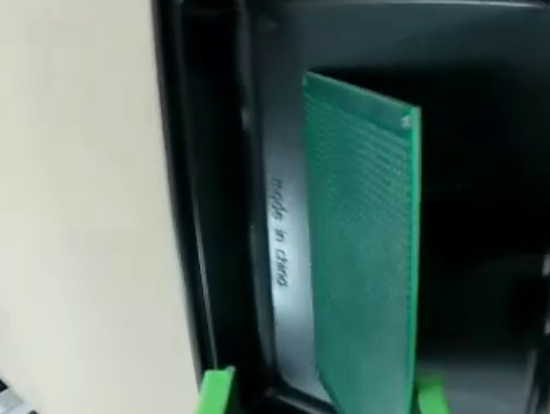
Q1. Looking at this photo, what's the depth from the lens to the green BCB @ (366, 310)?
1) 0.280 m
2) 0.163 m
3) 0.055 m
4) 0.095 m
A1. 2)

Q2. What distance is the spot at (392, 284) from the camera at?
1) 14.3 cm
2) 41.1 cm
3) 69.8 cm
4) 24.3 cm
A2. 1)

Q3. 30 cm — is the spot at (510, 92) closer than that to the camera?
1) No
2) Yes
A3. 2)

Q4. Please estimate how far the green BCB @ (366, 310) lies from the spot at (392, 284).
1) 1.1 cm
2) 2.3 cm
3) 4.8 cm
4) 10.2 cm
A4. 2)

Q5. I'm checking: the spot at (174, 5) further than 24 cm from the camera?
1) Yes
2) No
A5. 2)

